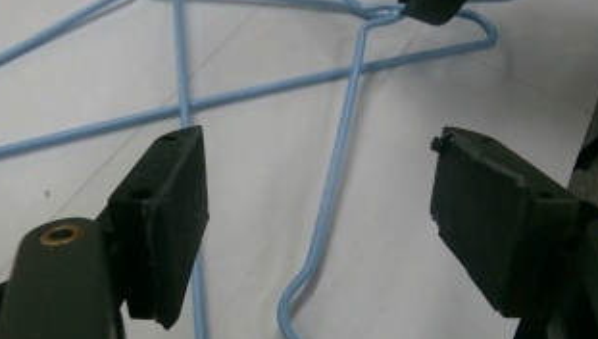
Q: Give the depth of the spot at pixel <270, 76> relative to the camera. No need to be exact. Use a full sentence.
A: The camera sees the spot at pixel <270, 76> at a depth of 235 mm.
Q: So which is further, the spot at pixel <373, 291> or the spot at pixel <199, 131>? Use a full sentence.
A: Comparing how far the spot at pixel <373, 291> and the spot at pixel <199, 131> are from the camera, the farther is the spot at pixel <373, 291>.
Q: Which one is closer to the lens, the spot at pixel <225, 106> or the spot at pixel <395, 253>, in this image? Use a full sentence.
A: Comparing the spot at pixel <225, 106> with the spot at pixel <395, 253>, the nearer to the camera is the spot at pixel <395, 253>.
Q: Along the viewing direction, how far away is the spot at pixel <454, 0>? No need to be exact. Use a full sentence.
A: From the lens, the spot at pixel <454, 0> is about 207 mm away.
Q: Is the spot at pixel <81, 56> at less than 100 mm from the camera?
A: No.
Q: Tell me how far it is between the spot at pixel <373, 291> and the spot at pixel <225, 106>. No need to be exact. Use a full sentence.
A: A string stretched from the spot at pixel <373, 291> to the spot at pixel <225, 106> would measure 121 mm.
